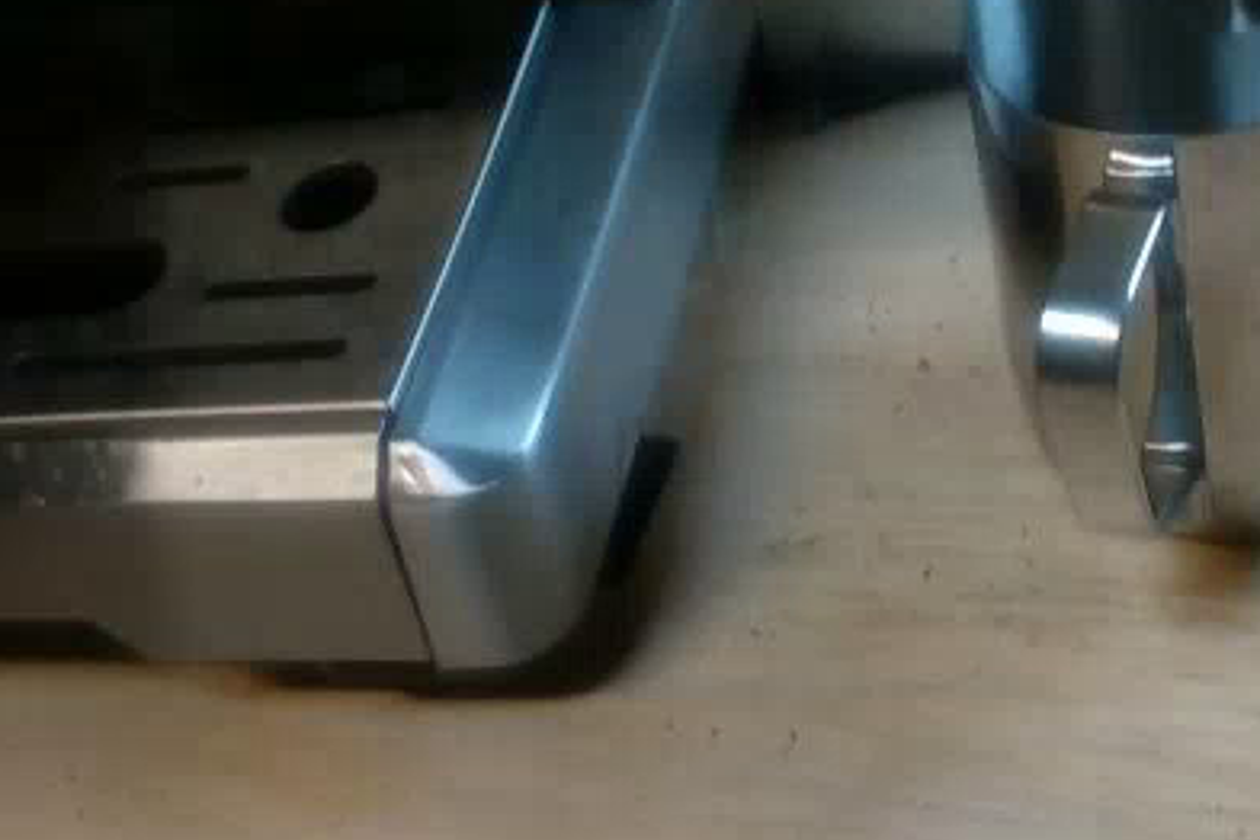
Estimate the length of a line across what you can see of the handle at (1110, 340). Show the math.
Actual size ≈ 5.0 cm
Edge pixels: (1093, 193), (1132, 527)
Size in pixels = √((1132 − 1093)² + (527 − 193)²) = 336 px
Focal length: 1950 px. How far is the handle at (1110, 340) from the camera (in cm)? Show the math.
Distance from the camera = focal length × actual size ÷ size in pixels = 1950 × 5.0 ÷ 336 = 29.0 cm
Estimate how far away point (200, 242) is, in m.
0.356
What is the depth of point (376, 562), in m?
0.318
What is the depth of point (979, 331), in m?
0.386
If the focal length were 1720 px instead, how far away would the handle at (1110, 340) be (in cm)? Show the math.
Distance from the camera = focal length × actual size ÷ size in pixels = 1720 × 5.0 ÷ 336 = 25.6 cm
